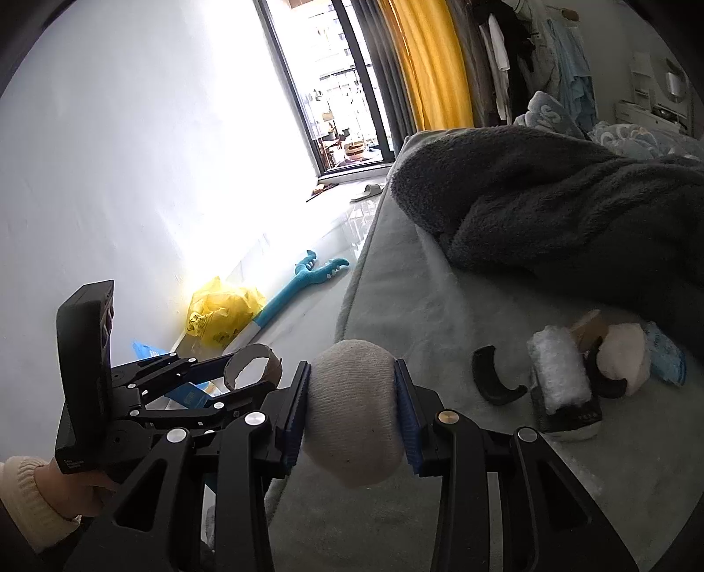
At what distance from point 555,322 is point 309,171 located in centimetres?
223.0

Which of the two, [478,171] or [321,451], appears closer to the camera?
[321,451]

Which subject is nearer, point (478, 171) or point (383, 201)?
point (478, 171)

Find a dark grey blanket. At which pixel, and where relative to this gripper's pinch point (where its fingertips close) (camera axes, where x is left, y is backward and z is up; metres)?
(572,203), offset (-0.222, -0.063, 0.131)

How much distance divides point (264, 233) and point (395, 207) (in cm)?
122.2

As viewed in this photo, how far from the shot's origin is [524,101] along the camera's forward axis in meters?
1.07

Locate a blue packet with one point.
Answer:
[667,359]

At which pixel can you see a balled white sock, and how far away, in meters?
(352, 409), 0.096 meters

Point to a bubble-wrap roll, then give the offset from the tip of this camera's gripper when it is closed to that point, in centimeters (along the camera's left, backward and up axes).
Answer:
(559, 374), offset (-13.6, -0.4, -1.5)

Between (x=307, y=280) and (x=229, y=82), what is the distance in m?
1.34

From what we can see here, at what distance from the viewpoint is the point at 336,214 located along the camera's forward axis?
64.78 inches

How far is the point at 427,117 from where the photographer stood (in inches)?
58.59

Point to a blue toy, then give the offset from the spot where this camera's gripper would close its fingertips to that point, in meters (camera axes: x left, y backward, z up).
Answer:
[304,282], offset (0.200, -0.996, 0.096)

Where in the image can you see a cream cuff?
[31, 497]

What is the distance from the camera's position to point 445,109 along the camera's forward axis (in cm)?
141.3

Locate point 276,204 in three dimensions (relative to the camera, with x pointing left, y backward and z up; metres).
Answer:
(0.489, -1.657, 0.604)

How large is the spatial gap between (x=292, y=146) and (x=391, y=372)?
84.93 inches

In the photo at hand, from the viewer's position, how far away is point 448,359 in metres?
0.21

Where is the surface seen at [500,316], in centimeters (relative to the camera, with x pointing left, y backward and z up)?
(-14.5, -23.4, -1.9)

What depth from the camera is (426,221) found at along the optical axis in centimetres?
32.6

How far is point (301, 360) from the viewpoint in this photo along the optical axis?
852mm

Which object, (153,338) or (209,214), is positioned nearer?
(153,338)

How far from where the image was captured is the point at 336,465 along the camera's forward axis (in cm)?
8.9
